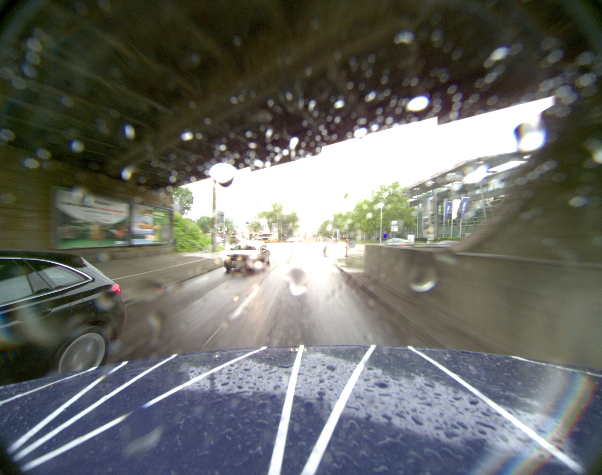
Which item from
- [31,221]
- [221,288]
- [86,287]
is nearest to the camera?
[86,287]

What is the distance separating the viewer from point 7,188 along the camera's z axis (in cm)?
755

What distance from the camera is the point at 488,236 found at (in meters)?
4.60

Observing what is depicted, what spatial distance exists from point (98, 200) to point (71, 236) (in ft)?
7.41

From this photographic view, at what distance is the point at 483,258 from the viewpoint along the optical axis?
4.39 meters

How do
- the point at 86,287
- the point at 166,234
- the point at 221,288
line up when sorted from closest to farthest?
the point at 86,287 < the point at 221,288 < the point at 166,234

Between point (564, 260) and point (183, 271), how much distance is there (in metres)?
12.4

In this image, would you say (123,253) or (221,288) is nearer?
(221,288)

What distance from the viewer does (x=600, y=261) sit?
4.38 m

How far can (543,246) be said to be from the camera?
437cm

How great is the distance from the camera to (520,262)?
4.40m

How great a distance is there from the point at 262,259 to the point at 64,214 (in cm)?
883

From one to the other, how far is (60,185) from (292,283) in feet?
36.2

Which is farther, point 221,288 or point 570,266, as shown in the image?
point 221,288

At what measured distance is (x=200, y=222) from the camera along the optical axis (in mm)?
76708

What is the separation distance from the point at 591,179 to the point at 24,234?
1687 centimetres

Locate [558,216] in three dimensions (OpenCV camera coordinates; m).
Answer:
(5.33, -0.47, 4.39)

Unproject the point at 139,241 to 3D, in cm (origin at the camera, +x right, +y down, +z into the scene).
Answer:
(-1042, 12, 1354)

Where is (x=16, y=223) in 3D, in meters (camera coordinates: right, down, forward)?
(-10.54, -0.58, 7.80)

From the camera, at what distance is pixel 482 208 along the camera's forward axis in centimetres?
5244

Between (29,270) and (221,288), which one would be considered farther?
(221,288)

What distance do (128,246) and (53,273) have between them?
511 inches

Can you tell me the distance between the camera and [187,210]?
49.9 metres
